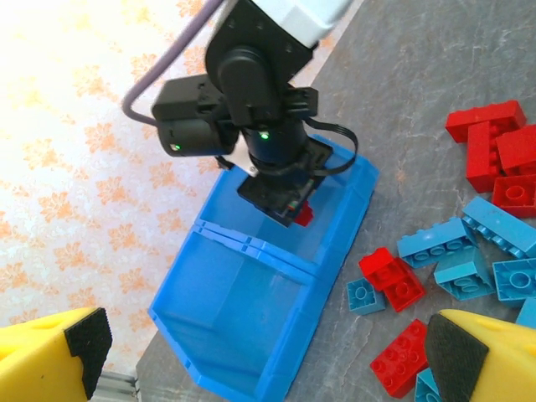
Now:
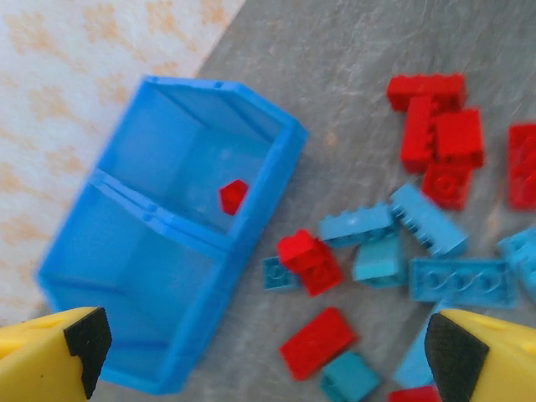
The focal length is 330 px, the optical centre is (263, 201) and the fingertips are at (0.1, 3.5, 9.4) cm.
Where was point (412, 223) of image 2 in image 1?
[488, 230]
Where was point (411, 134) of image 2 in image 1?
[474, 155]
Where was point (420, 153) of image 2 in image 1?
[485, 170]
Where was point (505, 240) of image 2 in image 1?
out of view
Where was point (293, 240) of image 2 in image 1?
[374, 257]
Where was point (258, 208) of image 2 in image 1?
[338, 236]
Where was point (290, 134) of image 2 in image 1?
[361, 171]
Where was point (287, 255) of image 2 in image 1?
[370, 269]
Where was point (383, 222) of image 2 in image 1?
[459, 232]
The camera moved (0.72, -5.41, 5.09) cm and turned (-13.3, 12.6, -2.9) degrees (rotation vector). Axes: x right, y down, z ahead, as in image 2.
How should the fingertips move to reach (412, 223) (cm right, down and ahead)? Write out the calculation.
Same point in image 1: (488, 230)
Lens distortion: small
With the camera's turn undone = (488, 230) rotated by (13.3, -12.6, 2.9) degrees = (395, 162)
Parallax in y = 162 - 223 = -61 px
Pixels from centre = 162 - 201 = -39 px
Depth = (focal length · move down - pixels from centre · move ahead) / parallax = (330 · (-5.41) - (-39) · 5.09) / (-61) = (-1785.3 - (-198.51)) / (-61) = -1586.79 / (-61) = 26.0 cm
Right of the camera = (x - centre x) · depth / focal length = (412 - 263) · 26.0 / 330 = 11.7 cm
Down from the camera = (y - centre y) · depth / focal length = (223 - 201) · 26.0 / 330 = 1.7 cm
Offset = (right, down, depth) - fingertips = (11.7, 1.7, 26.0) - (0.1, 3.5, 9.4) = (11.6, -1.8, 16.6) cm
Between the fingers? no
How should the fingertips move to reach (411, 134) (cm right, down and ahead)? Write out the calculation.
Same point in image 1: (474, 155)
Lens distortion: small
With the camera's turn undone = (474, 155) rotated by (13.3, -12.6, 2.9) degrees = (395, 91)
Parallax in y = 91 - 134 = -43 px
Pixels from centre = 91 - 201 = -110 px
Depth = (focal length · move down - pixels from centre · move ahead) / parallax = (330 · (-5.41) - (-110) · 5.09) / (-43) = (-1785.3 - (-559.9)) / (-43) = -1225.4 / (-43) = 28.5 cm
Right of the camera = (x - centre x) · depth / focal length = (411 - 263) · 28.5 / 330 = 12.8 cm
Down from the camera = (y - centre y) · depth / focal length = (134 - 201) · 28.5 / 330 = -5.8 cm
Offset = (right, down, depth) - fingertips = (12.8, -5.8, 28.5) - (0.1, 3.5, 9.4) = (12.7, -9.3, 19.1) cm
Between the fingers? no
